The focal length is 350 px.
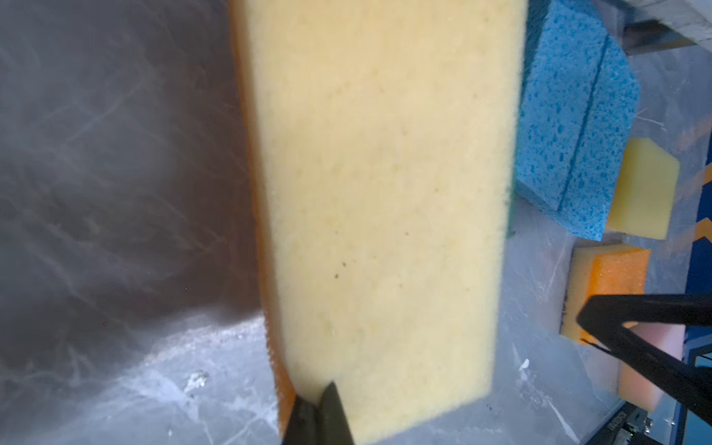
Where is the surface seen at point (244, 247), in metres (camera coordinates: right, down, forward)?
(-0.041, 0.008, 0.124)

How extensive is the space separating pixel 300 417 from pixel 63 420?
77 mm

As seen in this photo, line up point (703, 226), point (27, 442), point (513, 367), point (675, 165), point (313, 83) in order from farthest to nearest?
point (703, 226), point (675, 165), point (513, 367), point (27, 442), point (313, 83)

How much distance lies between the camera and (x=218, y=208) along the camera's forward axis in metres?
0.115

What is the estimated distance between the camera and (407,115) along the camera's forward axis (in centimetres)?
8.4

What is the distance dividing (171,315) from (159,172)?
1.76 inches

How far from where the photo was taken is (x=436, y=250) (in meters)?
0.098

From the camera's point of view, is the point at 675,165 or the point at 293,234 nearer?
the point at 293,234

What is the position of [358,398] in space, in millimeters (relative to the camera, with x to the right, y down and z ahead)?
(0, 44, 95)

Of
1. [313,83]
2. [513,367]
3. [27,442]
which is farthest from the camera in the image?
[513,367]

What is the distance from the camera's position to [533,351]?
0.949 ft

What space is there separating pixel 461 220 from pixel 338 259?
1.52 inches

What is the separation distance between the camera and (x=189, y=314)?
11.5 centimetres

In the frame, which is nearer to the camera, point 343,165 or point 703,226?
point 343,165

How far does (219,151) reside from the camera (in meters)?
0.112

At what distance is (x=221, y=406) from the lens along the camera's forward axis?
0.129 metres

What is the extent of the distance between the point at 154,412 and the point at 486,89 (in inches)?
5.47

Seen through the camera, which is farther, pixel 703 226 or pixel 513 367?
pixel 703 226

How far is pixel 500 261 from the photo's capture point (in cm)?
11.3

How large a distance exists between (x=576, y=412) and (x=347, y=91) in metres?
0.410

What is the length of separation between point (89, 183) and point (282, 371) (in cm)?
7.3

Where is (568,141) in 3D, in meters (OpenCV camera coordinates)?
(0.136, -0.050, 0.239)

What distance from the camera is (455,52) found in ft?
0.286
